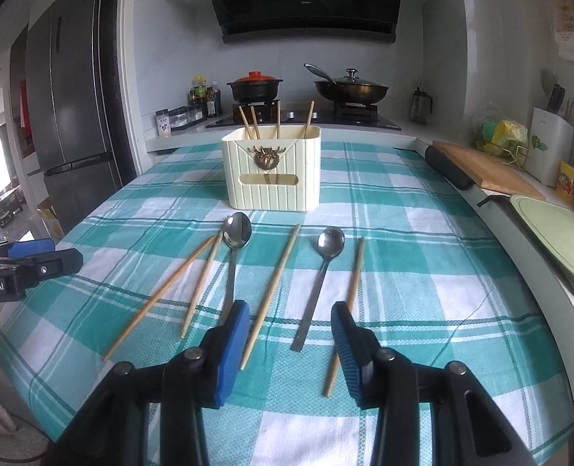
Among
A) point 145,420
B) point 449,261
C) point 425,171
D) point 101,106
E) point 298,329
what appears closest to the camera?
point 145,420

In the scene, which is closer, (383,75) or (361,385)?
(361,385)

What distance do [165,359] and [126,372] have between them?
17.2 cm

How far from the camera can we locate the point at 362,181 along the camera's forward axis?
0.521 meters

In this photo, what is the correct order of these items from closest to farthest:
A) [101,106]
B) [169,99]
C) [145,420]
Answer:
[145,420], [101,106], [169,99]

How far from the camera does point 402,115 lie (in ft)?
3.800

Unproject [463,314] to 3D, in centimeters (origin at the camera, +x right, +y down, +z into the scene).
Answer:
(20.3, 9.2, 22.1)

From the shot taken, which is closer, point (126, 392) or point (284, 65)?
point (126, 392)

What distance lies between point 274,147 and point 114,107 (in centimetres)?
84.0

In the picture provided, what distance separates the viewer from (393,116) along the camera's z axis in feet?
3.800

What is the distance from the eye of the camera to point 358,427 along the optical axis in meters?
0.143

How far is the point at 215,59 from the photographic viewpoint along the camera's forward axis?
1.121 metres

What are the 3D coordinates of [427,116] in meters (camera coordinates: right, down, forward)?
(0.709, -0.596, 1.007)

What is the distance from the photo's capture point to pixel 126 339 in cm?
21.0

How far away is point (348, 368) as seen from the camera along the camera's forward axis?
7.8cm

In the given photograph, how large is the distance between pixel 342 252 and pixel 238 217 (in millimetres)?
160

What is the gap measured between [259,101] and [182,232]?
0.837 m

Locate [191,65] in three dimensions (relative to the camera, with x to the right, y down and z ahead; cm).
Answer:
(-53.2, -93.8, 106.9)

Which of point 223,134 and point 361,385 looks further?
point 223,134

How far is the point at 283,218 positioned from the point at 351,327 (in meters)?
0.318

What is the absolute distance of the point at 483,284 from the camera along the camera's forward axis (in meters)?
0.251

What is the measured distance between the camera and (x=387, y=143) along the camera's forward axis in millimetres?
743

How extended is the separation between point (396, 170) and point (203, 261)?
1.691 feet
